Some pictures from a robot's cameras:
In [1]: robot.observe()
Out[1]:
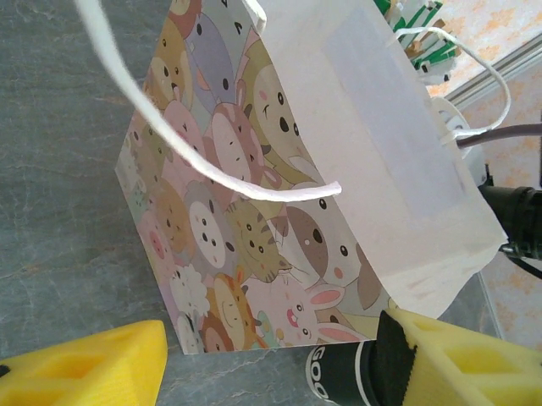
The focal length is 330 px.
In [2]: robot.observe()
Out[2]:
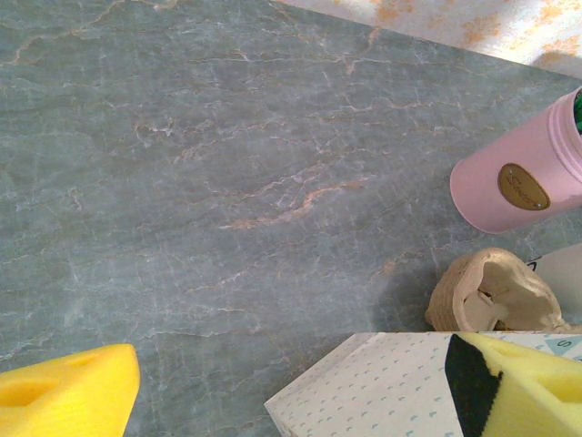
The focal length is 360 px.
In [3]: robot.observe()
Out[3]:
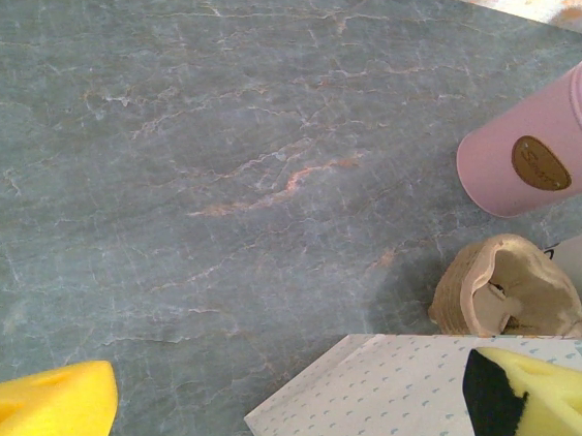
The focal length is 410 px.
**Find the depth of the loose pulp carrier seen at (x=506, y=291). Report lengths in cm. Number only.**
36.7

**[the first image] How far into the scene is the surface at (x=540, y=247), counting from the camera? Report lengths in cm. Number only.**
25.4

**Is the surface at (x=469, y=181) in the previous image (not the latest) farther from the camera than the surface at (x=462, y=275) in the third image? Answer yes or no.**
Yes.

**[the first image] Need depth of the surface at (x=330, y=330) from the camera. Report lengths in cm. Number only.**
15.6

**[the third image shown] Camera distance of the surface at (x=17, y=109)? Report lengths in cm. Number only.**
31.9

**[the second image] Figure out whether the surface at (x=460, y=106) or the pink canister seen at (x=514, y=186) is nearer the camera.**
pink canister seen at (x=514, y=186)

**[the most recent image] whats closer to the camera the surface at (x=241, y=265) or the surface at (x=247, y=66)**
surface at (x=241, y=265)

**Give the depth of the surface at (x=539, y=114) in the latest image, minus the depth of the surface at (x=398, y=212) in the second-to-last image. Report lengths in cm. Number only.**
-6.8

